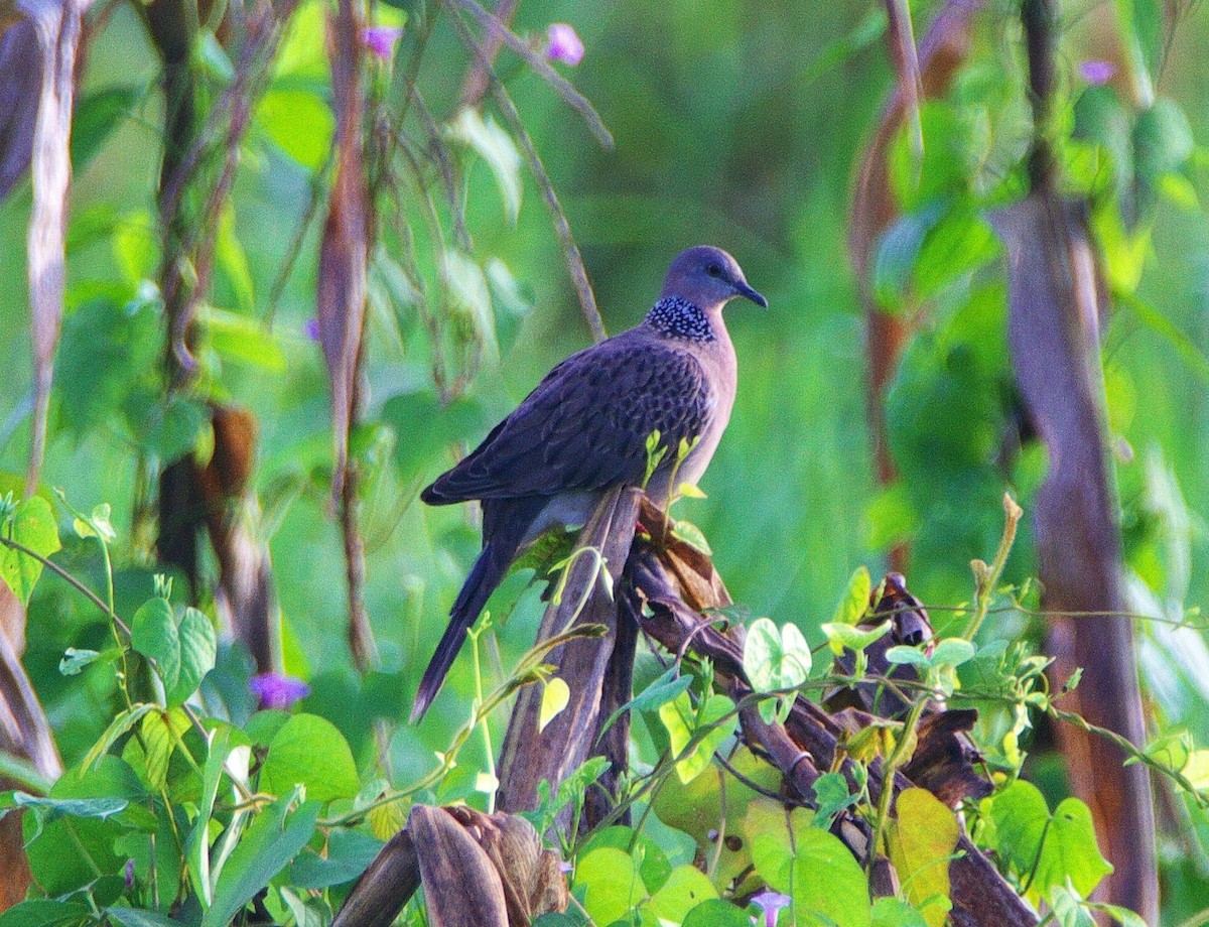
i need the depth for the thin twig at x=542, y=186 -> 1036mm.
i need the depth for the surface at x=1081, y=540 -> 1126mm.
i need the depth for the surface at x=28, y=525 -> 865mm.
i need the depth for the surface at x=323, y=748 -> 856mm.
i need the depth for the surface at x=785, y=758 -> 845mm.
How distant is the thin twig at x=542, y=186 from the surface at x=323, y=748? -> 314mm.
